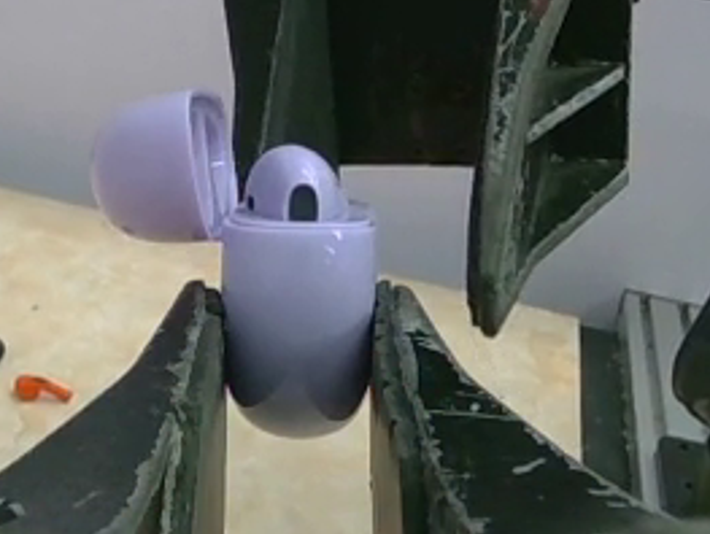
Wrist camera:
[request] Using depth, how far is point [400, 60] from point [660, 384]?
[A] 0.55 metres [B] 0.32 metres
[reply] A
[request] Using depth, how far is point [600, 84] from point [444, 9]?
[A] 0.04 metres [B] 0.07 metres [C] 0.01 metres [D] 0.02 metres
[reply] A
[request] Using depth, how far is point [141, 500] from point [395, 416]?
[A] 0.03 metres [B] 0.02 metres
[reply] A
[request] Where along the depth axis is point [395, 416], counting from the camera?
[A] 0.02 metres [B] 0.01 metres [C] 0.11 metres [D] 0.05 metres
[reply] C
